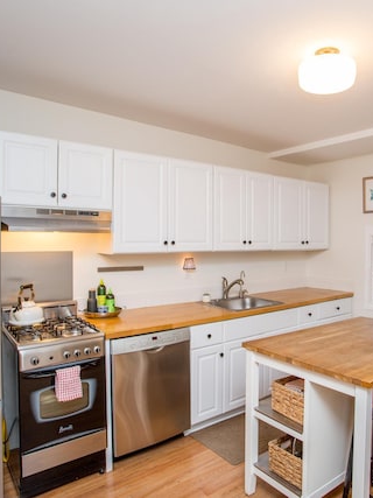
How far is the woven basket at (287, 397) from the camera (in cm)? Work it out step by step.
Endpoints: (296, 377), (296, 423)
Physical size ≈ 25.6 cm
Size in pixels = 423 - 377 = 46 px
Focal length ≈ 380 px
Distance = focal length · physical size / size in pixels = 380 · 25.6 / 46 = 211.5 cm
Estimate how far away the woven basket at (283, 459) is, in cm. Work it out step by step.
Endpoints: (288, 435), (289, 484)
Physical size ≈ 27.2 cm
Size in pixels = √((289 - 288)² + (484 - 435)²) = 49 px
Distance = focal length · physical size / size in pixels = 380 · 27.2 / 49 = 210.9 cm
